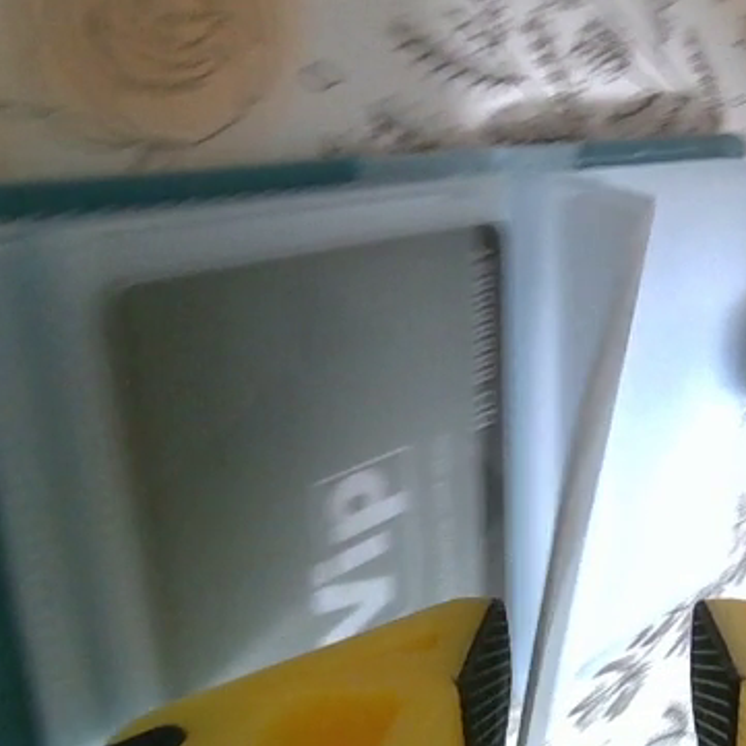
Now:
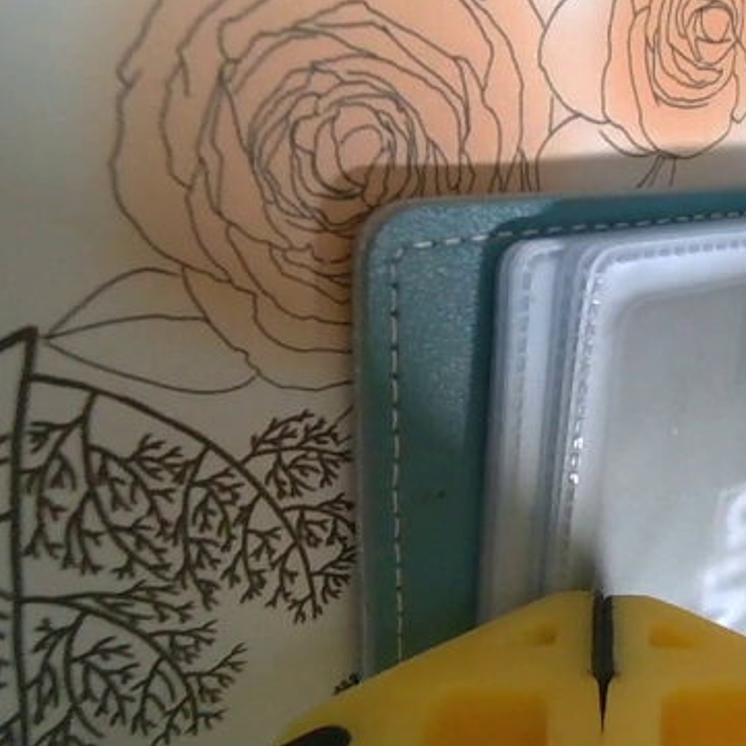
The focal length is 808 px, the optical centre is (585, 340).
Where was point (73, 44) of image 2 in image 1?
out of view
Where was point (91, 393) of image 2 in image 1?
out of view
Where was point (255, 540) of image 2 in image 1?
out of view
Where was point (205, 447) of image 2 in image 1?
out of view
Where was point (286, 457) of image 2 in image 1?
out of view
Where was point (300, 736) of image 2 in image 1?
on the gripper
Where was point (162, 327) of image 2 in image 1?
out of view
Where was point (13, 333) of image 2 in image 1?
out of view
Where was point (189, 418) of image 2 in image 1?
out of view
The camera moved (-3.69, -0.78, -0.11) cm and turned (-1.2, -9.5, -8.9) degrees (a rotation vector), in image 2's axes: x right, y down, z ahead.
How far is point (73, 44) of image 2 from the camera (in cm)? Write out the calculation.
In image 1: out of view, so can't triangulate
Depth by eye ≈ 5.4 cm
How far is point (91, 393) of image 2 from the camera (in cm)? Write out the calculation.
In image 1: out of view, so can't triangulate
Depth by eye ≈ 6.2 cm
